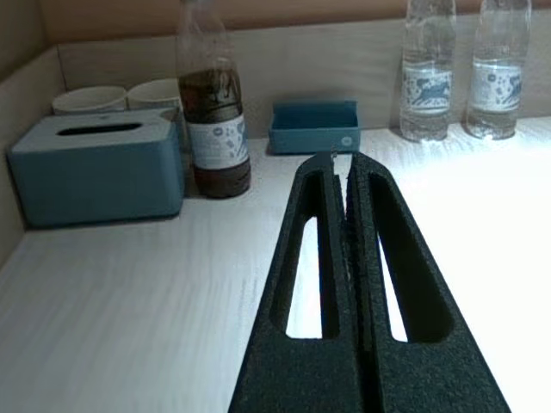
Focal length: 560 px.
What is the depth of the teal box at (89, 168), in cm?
55.7
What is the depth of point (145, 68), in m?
0.726
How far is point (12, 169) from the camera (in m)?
0.557
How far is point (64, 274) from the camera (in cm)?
51.9
